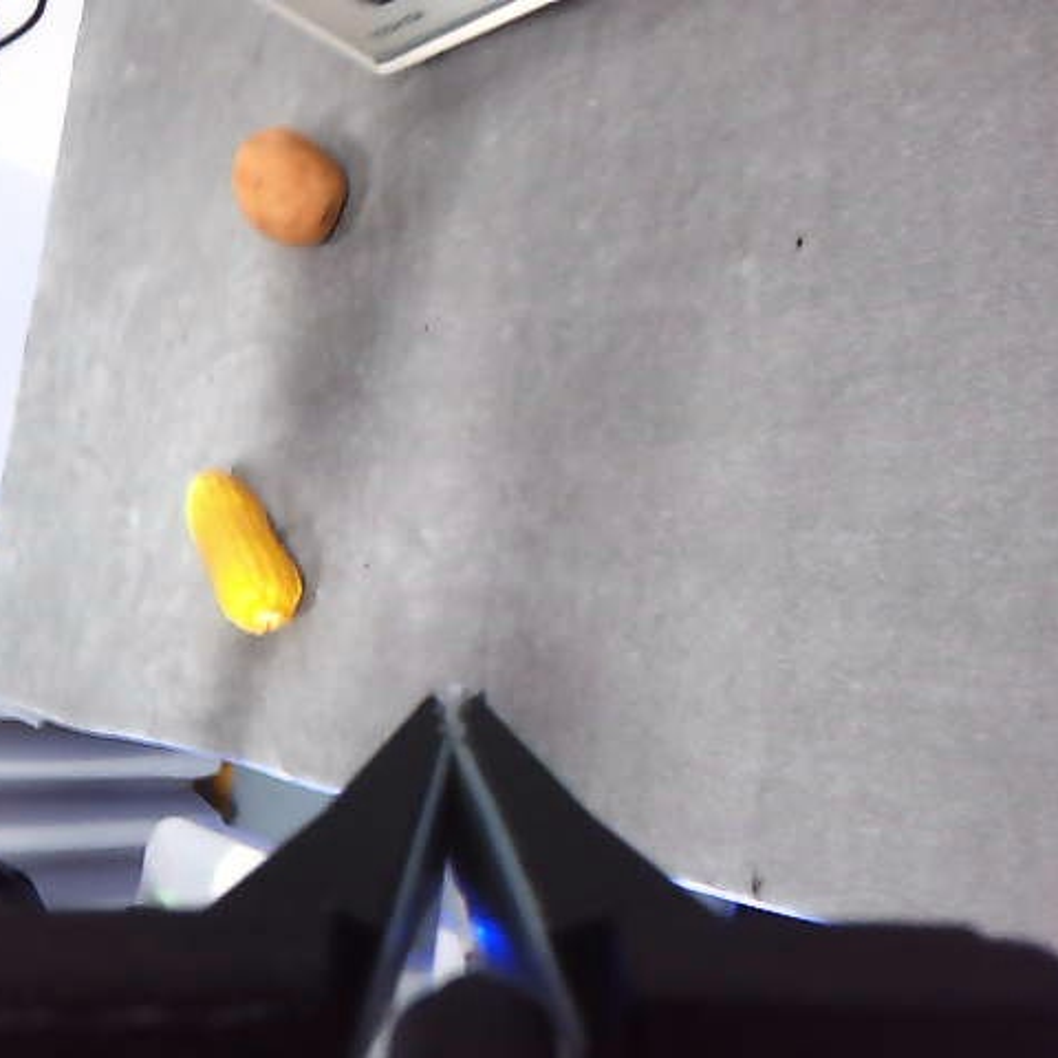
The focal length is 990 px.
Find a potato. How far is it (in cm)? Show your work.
Pixel: (289, 186)
Endpoints: (233, 159), (340, 213)
Size in pixels = √((340 - 233)² + (213 - 159)²) = 120 px
Physical size ≈ 7.5 cm
Distance from the camera = focal length × physical size / size in pixels = 990 × 7.5 / 120 = 61.9 cm
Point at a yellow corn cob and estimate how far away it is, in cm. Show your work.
Pixel: (254, 574)
Endpoints: (205, 567), (274, 532)
Size in pixels = √((274 - 205)² + (567 - 532)²) = 77 px
Physical size ≈ 4.5 cm
Distance from the camera = focal length × physical size / size in pixels = 990 × 4.5 / 77 = 57.9 cm
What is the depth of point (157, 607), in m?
0.690
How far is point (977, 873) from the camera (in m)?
0.322
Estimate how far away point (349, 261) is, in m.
0.606
